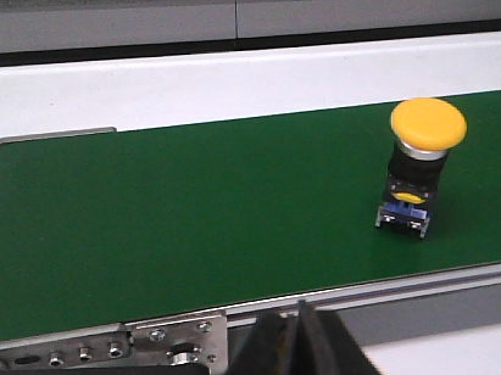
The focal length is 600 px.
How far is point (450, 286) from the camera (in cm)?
34.4
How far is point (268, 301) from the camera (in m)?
0.32
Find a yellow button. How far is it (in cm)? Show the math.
Location: (429, 124)
Edge pixels: (391, 124), (466, 124)
Apparent size = 466 − 391 = 75 px
Actual size ≈ 3.7 cm
Depth = focal length × actual size ÷ apparent size = 600 × 3.7 ÷ 75 = 29.6 cm
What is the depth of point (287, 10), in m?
0.57
